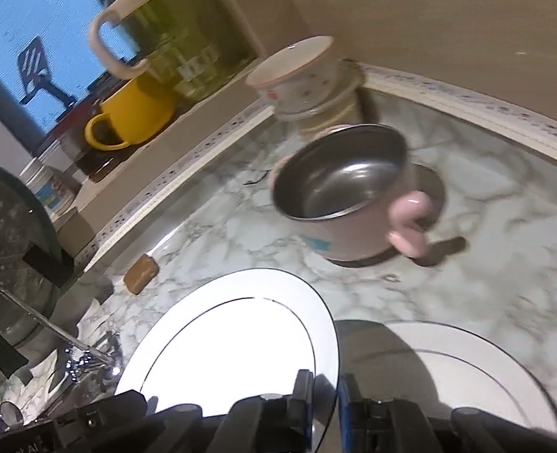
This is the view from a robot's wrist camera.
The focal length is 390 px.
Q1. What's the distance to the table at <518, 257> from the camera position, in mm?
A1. approx. 263mm

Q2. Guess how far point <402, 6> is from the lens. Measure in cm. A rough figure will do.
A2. approx. 32cm

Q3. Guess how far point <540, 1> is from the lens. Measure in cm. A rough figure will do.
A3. approx. 18cm

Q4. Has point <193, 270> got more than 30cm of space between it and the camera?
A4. yep

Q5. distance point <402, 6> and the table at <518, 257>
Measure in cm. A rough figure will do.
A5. approx. 25cm

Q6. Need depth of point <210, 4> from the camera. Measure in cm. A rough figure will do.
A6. approx. 48cm

